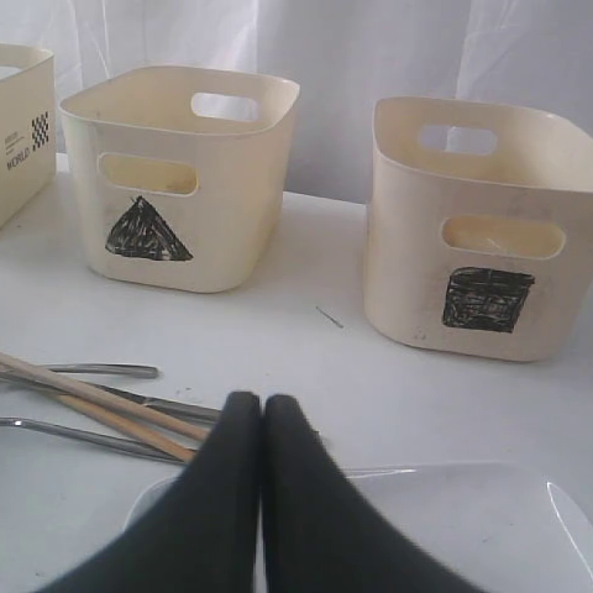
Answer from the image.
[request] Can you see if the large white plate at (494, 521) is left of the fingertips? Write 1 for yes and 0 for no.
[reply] 0
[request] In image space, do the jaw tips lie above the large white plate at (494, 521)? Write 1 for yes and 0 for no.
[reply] 1
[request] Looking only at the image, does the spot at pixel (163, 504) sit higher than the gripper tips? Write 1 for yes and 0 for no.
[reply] 0
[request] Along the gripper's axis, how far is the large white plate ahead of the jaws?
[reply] 16.0 cm
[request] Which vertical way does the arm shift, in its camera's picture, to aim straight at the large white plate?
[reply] down
